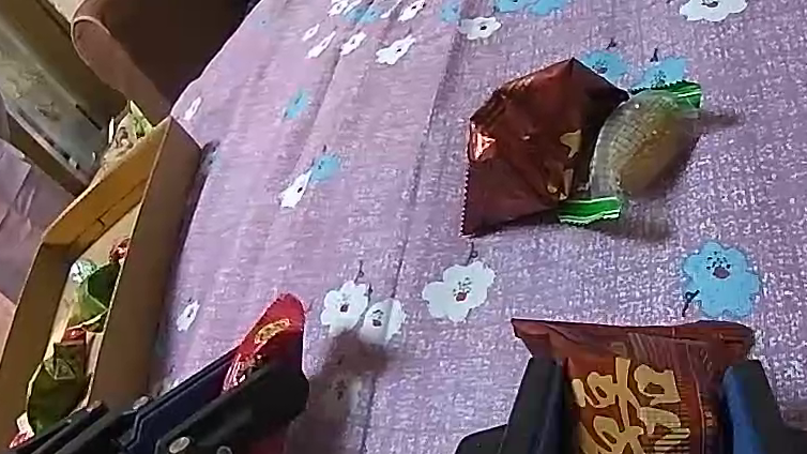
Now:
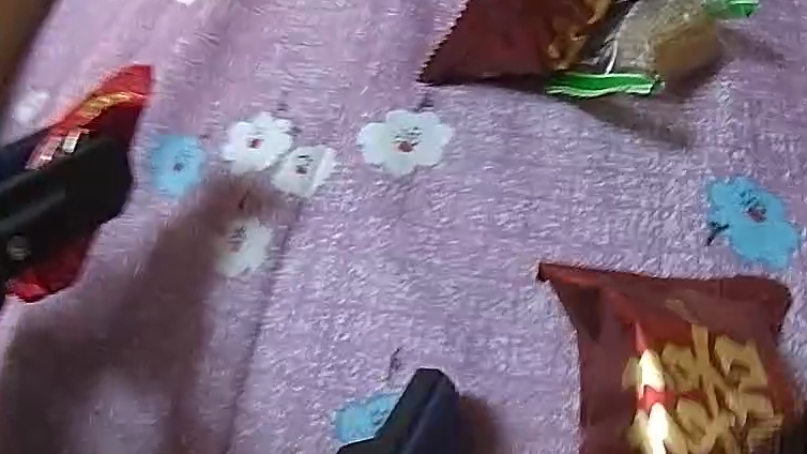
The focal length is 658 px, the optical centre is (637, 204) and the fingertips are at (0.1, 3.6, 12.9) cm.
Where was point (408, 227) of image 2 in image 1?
[468, 361]
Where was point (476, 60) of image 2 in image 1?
[495, 211]
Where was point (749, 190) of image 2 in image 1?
[715, 251]
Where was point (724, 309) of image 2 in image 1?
[662, 346]
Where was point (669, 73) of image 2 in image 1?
[636, 185]
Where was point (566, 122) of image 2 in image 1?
[576, 242]
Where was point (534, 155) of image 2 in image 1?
[554, 278]
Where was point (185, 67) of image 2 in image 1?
[294, 264]
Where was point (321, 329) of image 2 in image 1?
[409, 450]
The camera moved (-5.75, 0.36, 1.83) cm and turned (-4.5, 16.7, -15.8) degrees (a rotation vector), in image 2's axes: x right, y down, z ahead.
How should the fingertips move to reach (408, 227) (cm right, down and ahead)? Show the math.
In image 1: (468, 361)
Lens distortion: small
Corrected for the turn = (468, 361) rotated by (4.5, -16.7, 15.8) degrees = (210, 239)
Parallax in x = 210 − 408 = -198 px
Pixels from centre = 210 − 637 = -427 px
Depth = (focal length × move right − pixels from centre × move ahead) ÷ parallax = (658 × (-5.75) − (-427) × 1.83) ÷ (-198) = (-3783.5 − (-781.41)) ÷ (-198) = -3002.09 ÷ (-198) = 15.2 cm
Right of the camera ≈ -5.5 cm
Down from the camera ≈ 0.6 cm
Offset = (right, down, depth) − fingertips = (-5.5, 0.6, 15.2) − (0.1, 3.6, 12.9) = (-5.6, -3.0, 2.3) cm
Between the fingers? no
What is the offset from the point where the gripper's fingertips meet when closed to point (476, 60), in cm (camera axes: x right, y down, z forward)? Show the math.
In image 1: (495, 211)
Lens distortion: small
Corrected for the turn = (495, 211) rotated by (4.5, -16.7, 15.8) degrees = (287, 85)
Parallax in x = 287 − 476 = -189 px
Pixels from centre = 287 − 637 = -350 px
Depth = (focal length × move right − pixels from centre × move ahead) ÷ parallax = (658 × (-5.75) − (-350) × 1.83) ÷ (-189) = (-3783.5 − (-640.5)) ÷ (-189) = -3143 ÷ (-189) = 16.6 cm
Right of the camera ≈ -4.2 cm
Down from the camera ≈ -3.8 cm
Offset = (right, down, depth) − fingertips = (-4.2, -3.8, 16.6) − (0.1, 3.6, 12.9) = (-4.3, -7.4, 3.7) cm
Between the fingers? no
